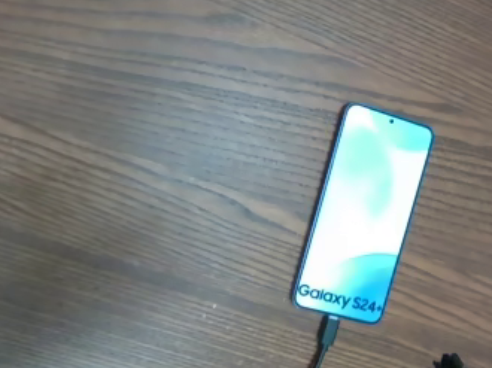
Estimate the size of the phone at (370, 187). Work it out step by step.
Actual size ≈ 15.7 cm
Edge pixels: (334, 315), (391, 114)
Size in pixels = √((391 - 334)² + (315 - 114)²) = 209 px
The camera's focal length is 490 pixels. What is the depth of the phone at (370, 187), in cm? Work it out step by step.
Distance = focal length × actual size / size in pixels = 490 × 15.7 / 209 = 36.8 cm
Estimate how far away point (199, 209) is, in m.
0.349
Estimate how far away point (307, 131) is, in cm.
35.9
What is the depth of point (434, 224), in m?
0.385
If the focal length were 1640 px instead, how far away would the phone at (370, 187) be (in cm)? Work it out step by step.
Distance = focal length × actual size / size in pixels = 1640 × 15.7 / 209 = 123.2 cm
